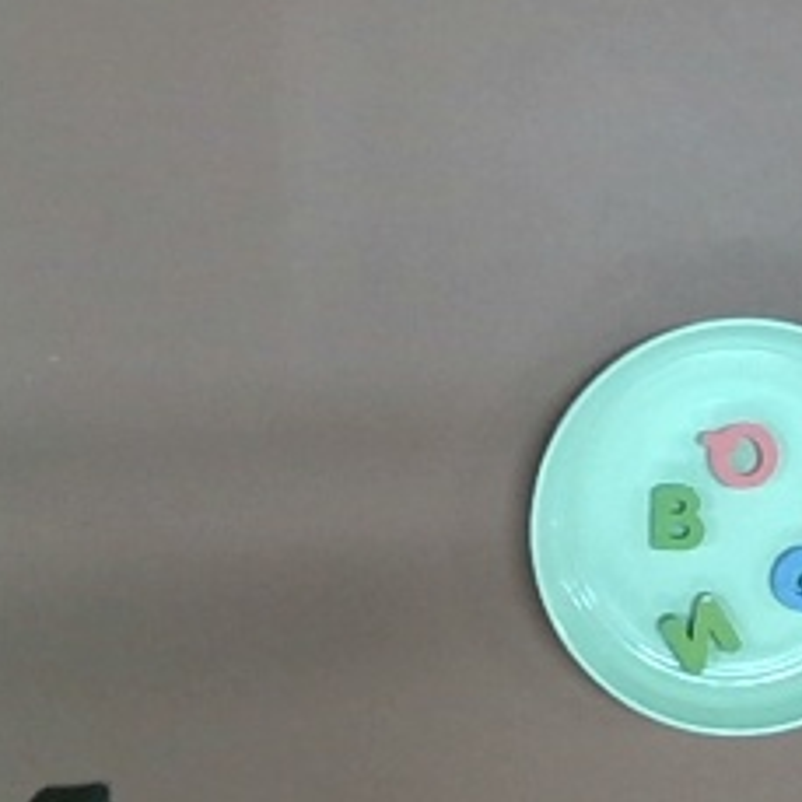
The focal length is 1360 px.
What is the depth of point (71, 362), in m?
0.640
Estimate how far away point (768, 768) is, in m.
0.665
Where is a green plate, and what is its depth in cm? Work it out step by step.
Position in the image: (740, 495)
Edges: (738, 320), (738, 733)
Apparent span = 733 - 320 = 413 px
Real span ≈ 19.8 cm
Depth = focal length × real span / apparent span = 1360 × 19.8 / 413 = 65.2 cm
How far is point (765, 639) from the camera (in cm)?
65.7
